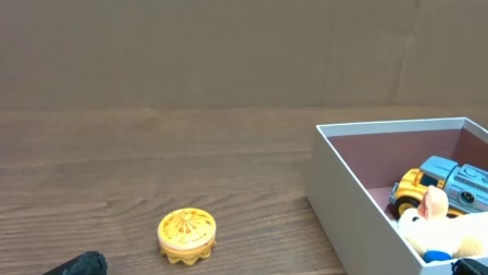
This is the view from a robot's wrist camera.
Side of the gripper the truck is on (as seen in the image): right
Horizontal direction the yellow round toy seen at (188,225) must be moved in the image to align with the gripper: right.
